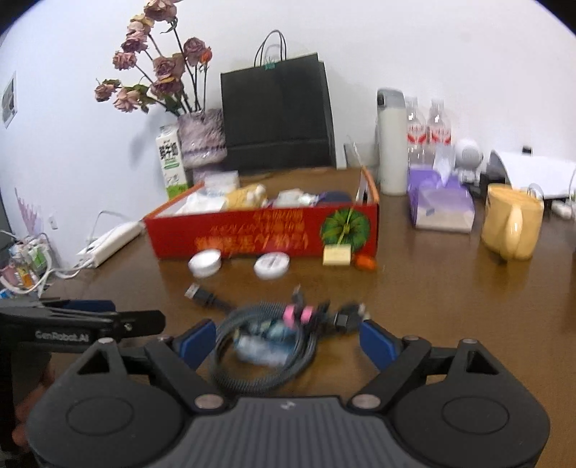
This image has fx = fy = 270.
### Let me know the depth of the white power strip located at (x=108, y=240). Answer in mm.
432

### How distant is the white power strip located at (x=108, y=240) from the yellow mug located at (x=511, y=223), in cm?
64.7

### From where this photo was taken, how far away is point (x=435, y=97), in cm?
51.1

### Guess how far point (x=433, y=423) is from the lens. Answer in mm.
44

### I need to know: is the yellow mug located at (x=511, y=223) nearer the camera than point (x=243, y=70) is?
yes

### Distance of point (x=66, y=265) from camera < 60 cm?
no

